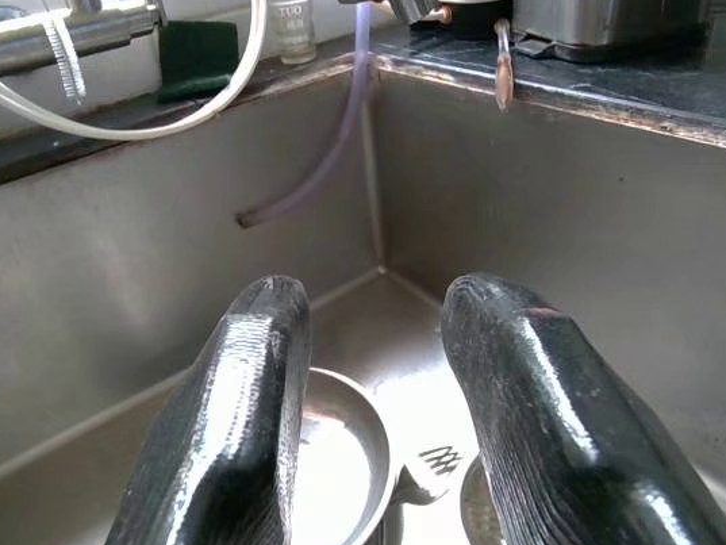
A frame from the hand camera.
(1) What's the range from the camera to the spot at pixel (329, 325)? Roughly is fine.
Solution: ~53 centimetres
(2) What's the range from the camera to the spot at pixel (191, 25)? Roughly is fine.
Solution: ~42 centimetres
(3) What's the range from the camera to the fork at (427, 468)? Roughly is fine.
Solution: ~40 centimetres
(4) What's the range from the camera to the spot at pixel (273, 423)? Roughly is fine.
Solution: ~6 centimetres
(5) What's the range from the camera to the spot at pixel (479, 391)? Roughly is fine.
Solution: ~9 centimetres
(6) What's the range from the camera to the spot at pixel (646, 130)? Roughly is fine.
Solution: ~30 centimetres
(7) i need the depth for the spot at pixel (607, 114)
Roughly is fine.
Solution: ~32 centimetres
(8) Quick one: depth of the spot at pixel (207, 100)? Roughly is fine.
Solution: ~41 centimetres
